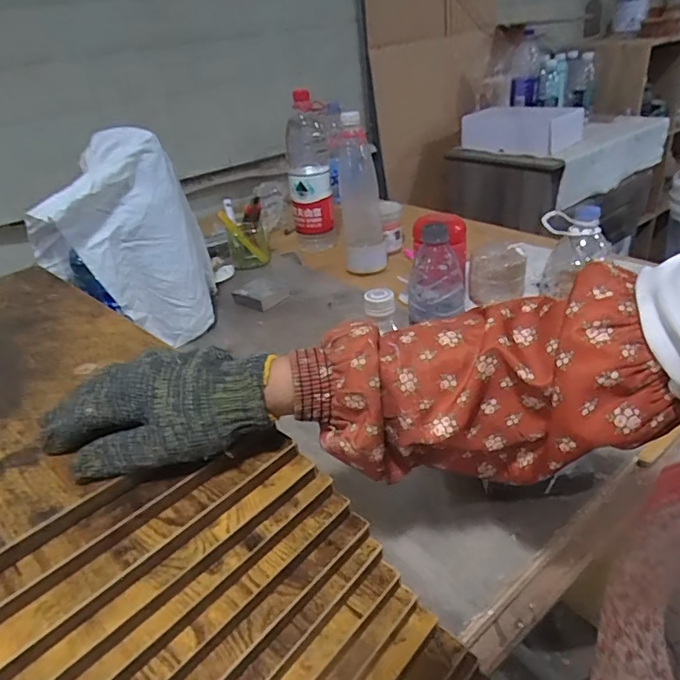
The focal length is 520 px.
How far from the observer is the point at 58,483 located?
332 millimetres

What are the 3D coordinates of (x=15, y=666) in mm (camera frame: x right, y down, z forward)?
(-166, 167, 265)

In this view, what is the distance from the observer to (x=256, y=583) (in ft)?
1.071

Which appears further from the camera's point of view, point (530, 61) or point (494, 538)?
point (530, 61)

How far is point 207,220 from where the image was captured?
144.9 cm

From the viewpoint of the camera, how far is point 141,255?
73.5 cm

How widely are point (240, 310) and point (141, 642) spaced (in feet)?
2.032

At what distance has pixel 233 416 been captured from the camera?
0.332 meters

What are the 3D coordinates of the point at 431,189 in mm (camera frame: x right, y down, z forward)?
(288, -476, 1636)

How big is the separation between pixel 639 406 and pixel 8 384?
0.475 metres

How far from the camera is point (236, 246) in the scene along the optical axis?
1.033 metres

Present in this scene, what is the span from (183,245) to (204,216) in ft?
2.331

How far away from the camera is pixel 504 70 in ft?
5.534

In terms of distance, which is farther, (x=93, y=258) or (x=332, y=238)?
(x=332, y=238)

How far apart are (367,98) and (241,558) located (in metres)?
1.295

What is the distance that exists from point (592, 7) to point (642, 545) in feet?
7.111

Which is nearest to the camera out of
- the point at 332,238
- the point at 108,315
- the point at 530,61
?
the point at 108,315

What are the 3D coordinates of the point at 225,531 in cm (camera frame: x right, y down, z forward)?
(-7.3, 12.3, 33.1)

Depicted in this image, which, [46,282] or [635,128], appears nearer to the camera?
[46,282]

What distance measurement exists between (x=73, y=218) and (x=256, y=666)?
1.931 ft

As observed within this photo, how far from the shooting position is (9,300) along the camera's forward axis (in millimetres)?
605

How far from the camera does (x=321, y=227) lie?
43.30 inches

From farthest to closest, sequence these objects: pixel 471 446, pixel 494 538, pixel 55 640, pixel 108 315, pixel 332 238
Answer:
pixel 332 238 > pixel 108 315 > pixel 494 538 > pixel 471 446 > pixel 55 640
